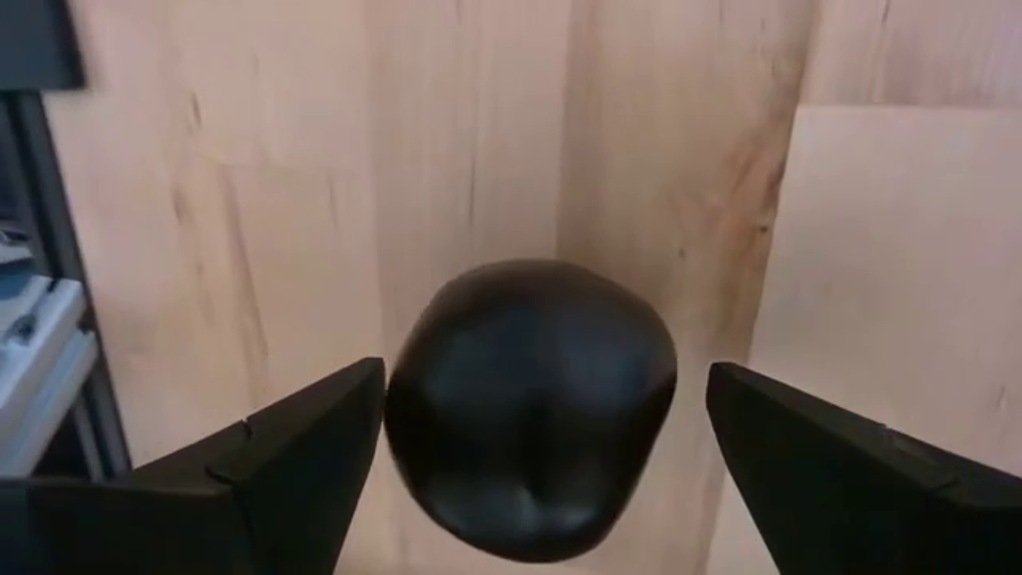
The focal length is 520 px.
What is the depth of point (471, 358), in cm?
9.2
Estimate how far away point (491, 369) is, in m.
0.091
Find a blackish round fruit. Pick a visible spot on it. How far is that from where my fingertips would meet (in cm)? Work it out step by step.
Where the fingertips would meet: at (557, 378), depth ≈ 10.9 cm
Blackish round fruit: at (530, 406), depth ≈ 8.8 cm
Ahead = object depth - fingertip depth = 8.8 - 10.9 = -2.1 cm
Right of the fingertips ≈ -0.6 cm
Down from the fingertips ≈ 0.1 cm
Distance = sqrt(ahead^2 + right^2 + down^2) = sqrt((-2.1)^2 + (-0.6)^2 + 0.1^2) = 2.2 cm
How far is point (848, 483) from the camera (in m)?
0.068
